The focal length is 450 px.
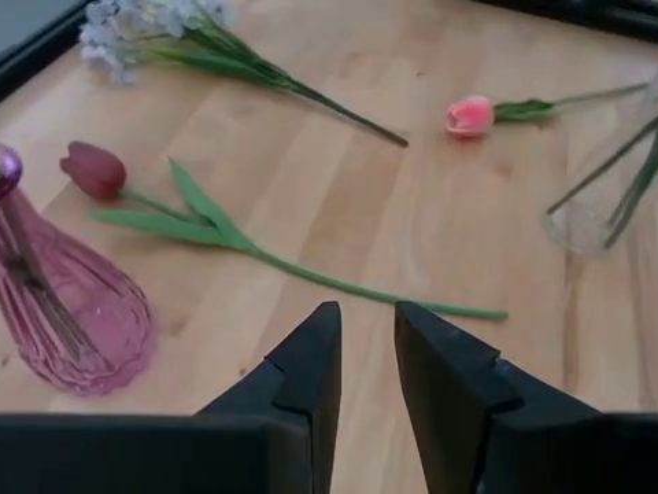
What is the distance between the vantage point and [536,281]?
33.1 centimetres

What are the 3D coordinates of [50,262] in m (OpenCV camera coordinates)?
(-0.122, 0.007, 0.192)

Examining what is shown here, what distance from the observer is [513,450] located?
0.05m

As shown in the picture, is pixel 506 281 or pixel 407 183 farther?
pixel 407 183

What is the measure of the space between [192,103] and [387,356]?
304 millimetres

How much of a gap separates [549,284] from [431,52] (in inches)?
12.37

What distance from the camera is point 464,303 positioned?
12.38 inches

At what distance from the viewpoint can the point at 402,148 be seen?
409 mm

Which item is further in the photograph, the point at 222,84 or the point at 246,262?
the point at 222,84

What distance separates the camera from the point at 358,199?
0.37 m

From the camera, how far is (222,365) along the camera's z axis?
0.27 m

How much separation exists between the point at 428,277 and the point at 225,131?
22.7 centimetres

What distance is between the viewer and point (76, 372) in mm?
226

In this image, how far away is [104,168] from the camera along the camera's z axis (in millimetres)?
327

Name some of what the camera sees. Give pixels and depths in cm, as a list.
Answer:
- maroon tulip (92, 170): 32.3 cm
- pink bud (469, 115): 40.2 cm

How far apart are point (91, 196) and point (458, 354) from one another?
347mm

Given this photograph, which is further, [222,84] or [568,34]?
[568,34]

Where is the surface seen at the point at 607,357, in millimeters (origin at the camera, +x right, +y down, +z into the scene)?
(188, 75, 298)
